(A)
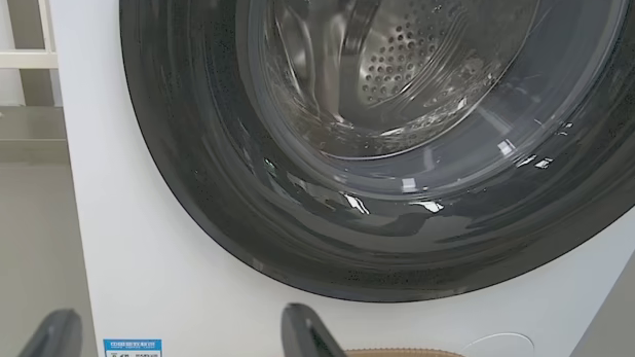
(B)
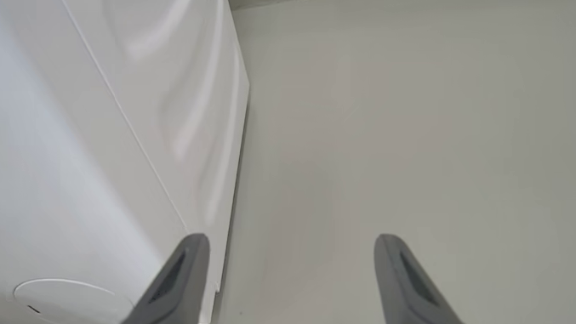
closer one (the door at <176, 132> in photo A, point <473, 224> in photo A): The door at <176, 132> in photo A
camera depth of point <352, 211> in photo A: 47.6 centimetres
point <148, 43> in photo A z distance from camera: 35.4 centimetres
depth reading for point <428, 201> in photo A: 50.0 centimetres
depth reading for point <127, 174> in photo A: 41.6 centimetres
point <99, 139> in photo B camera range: 23.8 centimetres
